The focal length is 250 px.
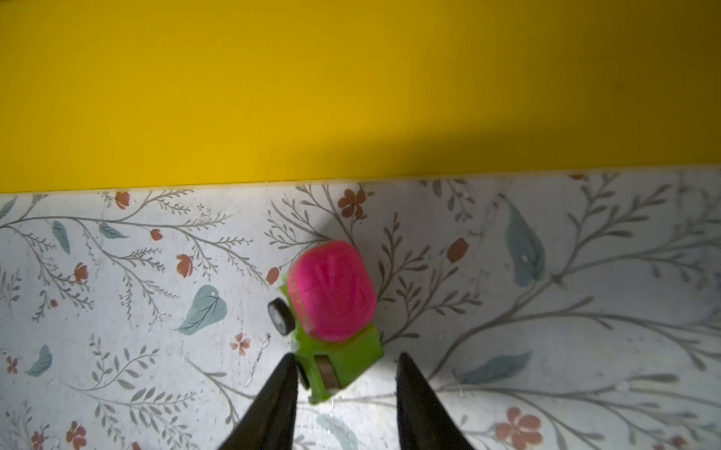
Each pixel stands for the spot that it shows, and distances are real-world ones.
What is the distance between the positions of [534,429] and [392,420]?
5.4 centimetres

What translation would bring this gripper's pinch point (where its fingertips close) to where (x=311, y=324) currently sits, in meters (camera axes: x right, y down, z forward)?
(-0.011, -0.017, -0.010)

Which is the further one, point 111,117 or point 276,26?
point 111,117

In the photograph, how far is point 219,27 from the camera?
0.115 metres

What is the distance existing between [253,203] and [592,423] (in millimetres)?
160

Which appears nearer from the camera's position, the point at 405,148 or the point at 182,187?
the point at 405,148

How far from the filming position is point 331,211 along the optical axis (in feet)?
0.380

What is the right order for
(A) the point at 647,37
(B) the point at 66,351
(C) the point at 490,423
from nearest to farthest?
(A) the point at 647,37 < (C) the point at 490,423 < (B) the point at 66,351

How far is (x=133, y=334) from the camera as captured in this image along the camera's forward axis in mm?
144

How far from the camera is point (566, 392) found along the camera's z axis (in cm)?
9.4

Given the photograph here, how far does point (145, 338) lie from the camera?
142 millimetres

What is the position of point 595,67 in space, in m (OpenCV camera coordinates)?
(0.082, -0.047, 0.084)

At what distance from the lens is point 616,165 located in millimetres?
84

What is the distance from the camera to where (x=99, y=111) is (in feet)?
0.446

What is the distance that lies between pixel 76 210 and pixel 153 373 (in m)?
0.104

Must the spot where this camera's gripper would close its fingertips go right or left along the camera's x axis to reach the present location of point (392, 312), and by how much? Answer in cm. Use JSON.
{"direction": "right", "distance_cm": 2.0}

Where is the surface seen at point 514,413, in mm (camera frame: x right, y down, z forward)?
(65, 71, 98)

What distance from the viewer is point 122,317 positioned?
0.479 feet

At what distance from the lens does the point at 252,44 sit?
112 mm

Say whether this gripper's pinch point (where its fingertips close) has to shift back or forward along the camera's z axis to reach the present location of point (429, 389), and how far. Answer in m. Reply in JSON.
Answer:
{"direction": "back", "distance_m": 0.020}

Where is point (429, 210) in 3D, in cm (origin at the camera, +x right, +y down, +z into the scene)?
(3.4, -0.3, 10.6)

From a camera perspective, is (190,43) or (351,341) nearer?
(351,341)

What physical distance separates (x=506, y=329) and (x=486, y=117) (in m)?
0.077

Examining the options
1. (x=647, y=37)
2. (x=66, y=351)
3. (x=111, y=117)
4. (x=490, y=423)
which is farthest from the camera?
(x=66, y=351)

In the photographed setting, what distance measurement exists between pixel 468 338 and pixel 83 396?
223 mm

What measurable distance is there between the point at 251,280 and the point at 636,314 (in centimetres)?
15.5

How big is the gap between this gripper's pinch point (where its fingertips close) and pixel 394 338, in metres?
0.026
